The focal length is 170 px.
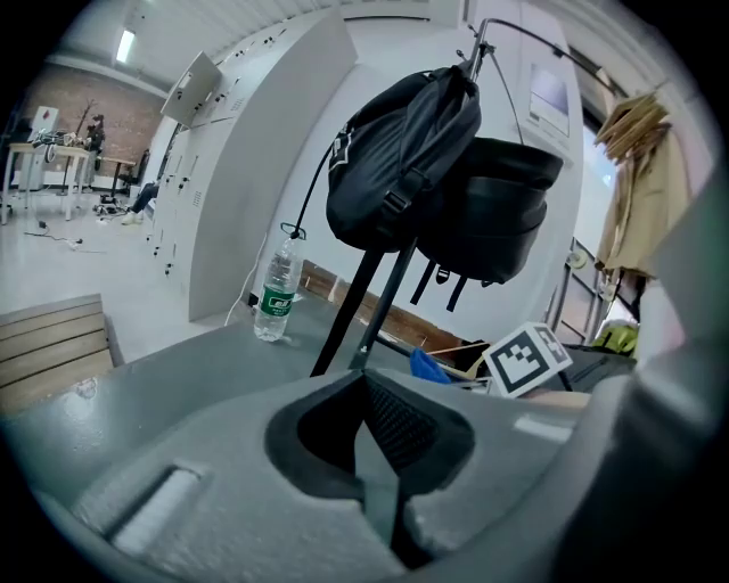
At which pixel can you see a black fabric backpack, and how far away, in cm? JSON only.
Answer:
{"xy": [399, 158], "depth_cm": 21.2}

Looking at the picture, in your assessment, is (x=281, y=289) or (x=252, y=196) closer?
(x=281, y=289)

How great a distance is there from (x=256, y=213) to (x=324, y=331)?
2.340 feet

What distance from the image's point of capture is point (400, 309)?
0.818m

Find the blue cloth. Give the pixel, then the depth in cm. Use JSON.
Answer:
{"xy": [428, 368], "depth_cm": 27.2}

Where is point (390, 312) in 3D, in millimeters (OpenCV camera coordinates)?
(124, 112, 831)

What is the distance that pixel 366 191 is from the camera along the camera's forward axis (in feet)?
0.749

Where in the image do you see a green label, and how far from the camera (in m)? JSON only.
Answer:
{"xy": [277, 298], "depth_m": 0.409}

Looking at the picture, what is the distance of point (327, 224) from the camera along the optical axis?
849 mm

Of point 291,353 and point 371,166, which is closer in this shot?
point 371,166

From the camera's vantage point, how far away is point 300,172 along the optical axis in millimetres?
830

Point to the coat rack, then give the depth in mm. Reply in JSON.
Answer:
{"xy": [390, 298], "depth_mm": 306}

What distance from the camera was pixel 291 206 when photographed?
2.864 feet

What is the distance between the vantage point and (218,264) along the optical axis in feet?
2.261

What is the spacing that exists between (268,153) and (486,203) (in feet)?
3.097

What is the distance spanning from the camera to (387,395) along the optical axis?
0.080 meters

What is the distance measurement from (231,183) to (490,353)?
0.986 metres

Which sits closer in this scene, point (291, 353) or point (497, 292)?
point (291, 353)

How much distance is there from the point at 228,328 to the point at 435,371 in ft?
1.734

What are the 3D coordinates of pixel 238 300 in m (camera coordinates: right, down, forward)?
(-0.696, 0.057, 0.825)

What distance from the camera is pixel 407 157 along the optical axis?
0.209 meters
